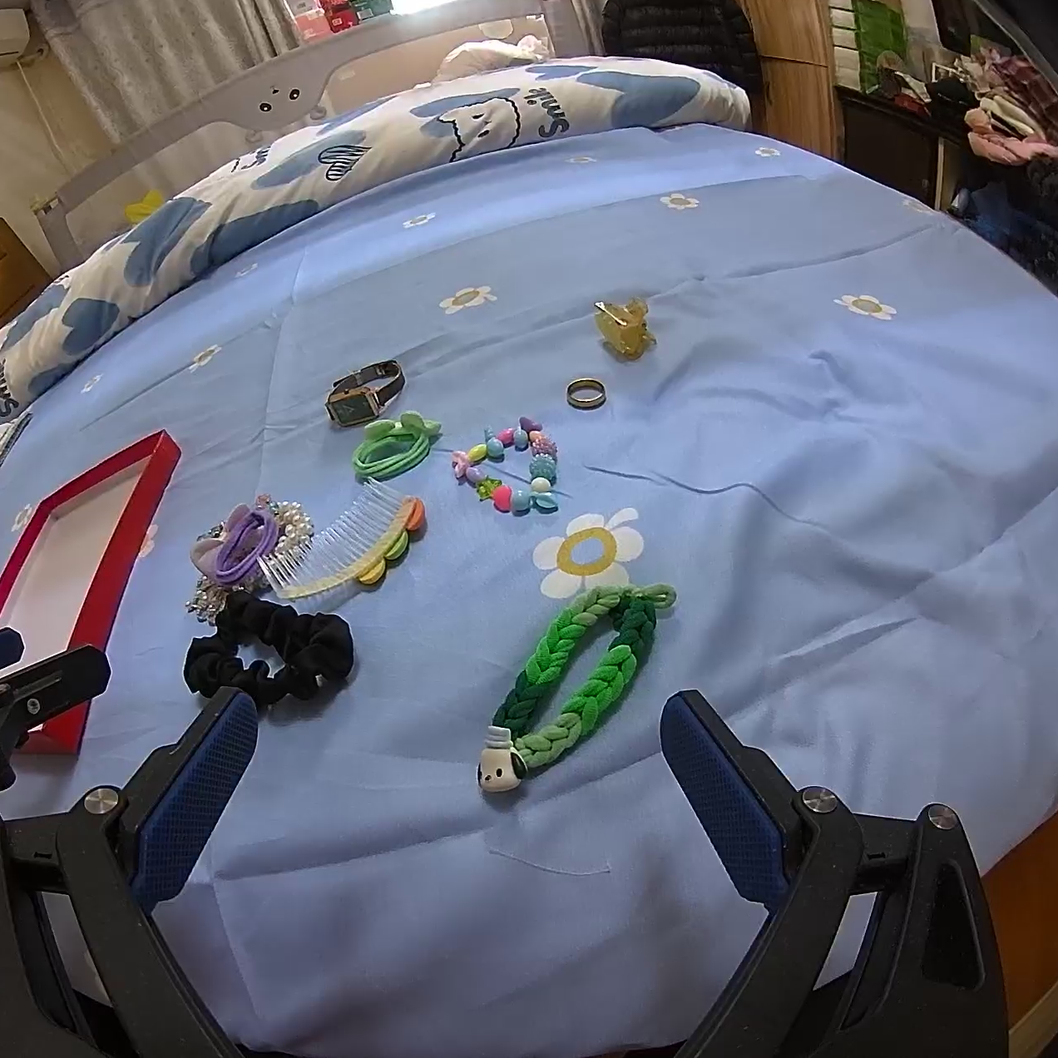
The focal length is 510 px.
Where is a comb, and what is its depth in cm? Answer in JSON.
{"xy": [372, 530], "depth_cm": 27.2}
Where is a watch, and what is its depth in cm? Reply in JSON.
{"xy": [353, 402], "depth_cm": 34.4}
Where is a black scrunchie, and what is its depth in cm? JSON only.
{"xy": [312, 646], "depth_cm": 21.3}
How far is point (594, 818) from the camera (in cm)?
14.9
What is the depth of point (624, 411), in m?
0.272
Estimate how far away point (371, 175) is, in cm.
74.5
